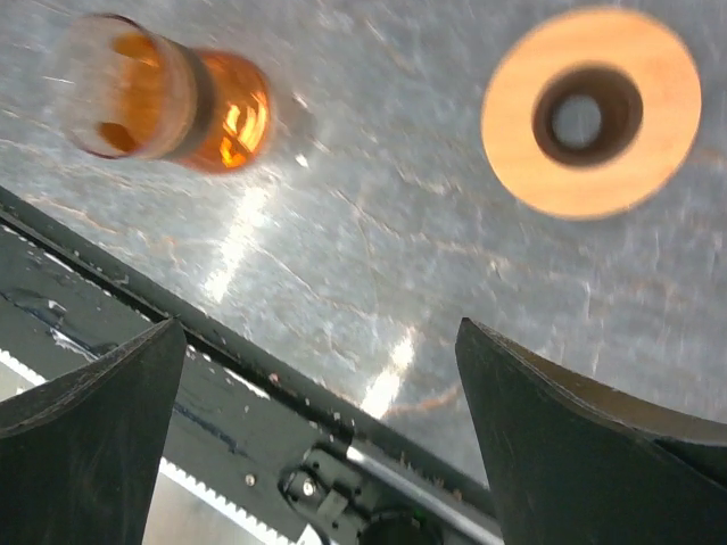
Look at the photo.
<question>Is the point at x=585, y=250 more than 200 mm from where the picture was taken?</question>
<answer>yep</answer>
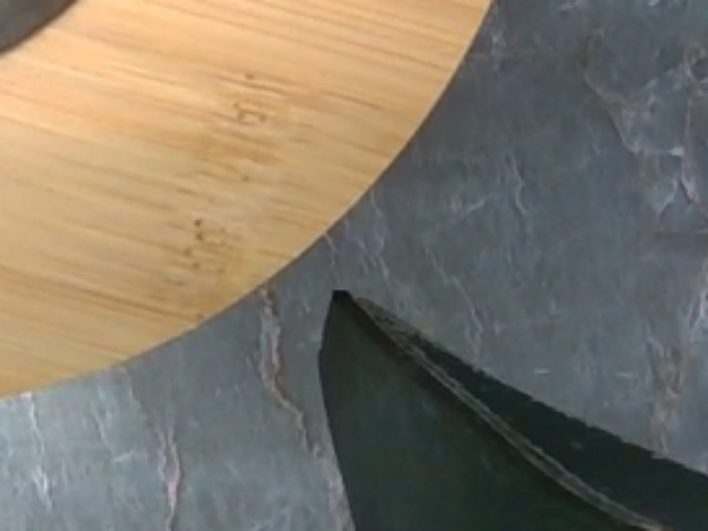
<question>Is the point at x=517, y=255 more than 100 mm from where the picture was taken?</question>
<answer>yep</answer>
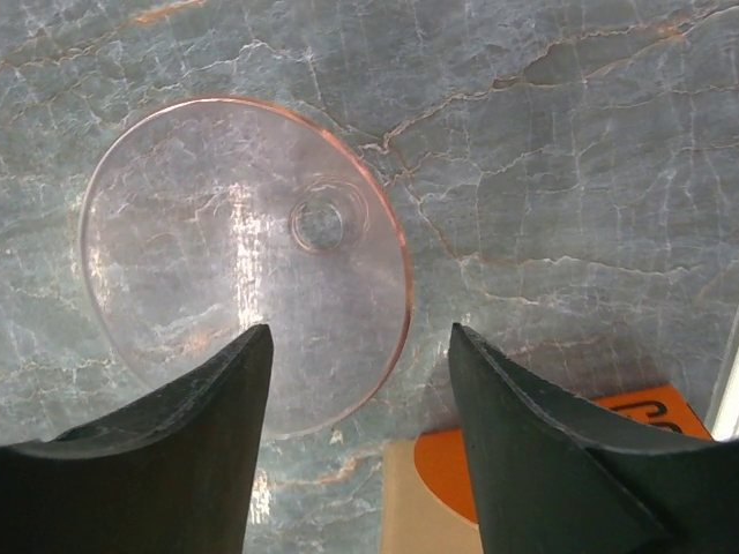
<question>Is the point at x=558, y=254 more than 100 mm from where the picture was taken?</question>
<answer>yep</answer>
